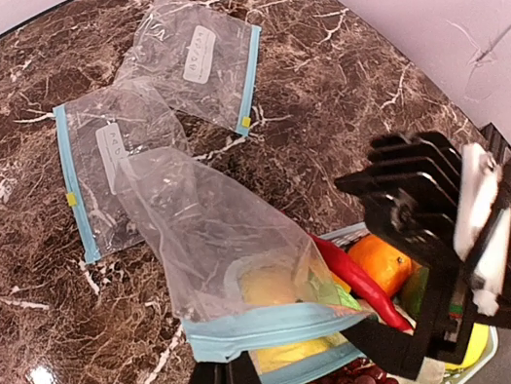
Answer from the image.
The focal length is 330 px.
Do we move right or left to line up with the orange seen at 385,264?
Right
Break down the path from the hand to the basket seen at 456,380 into its three gripper-frame parts. I need it in centimetres.
24.9 centimetres right, 20.9 centimetres down, 6.9 centimetres forward
